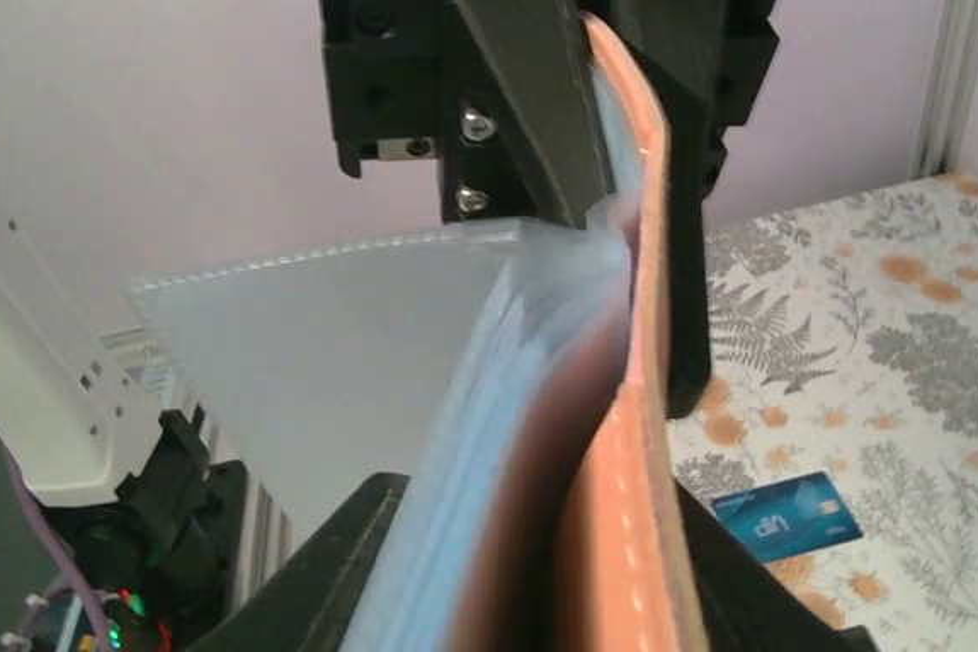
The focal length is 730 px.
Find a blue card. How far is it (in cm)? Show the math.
Pixel: (784, 516)
Edge pixels: (777, 482), (796, 554)
Size in the image = √((796 - 777)² + (554 - 482)²) = 74 px
Physical size ≈ 5.0 cm
Distance from the camera = focal length × physical size / size in the image = 730 × 5.0 / 74 = 49.3 cm
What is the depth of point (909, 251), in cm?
68.4
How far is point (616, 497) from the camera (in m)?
0.061
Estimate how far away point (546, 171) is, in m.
0.118
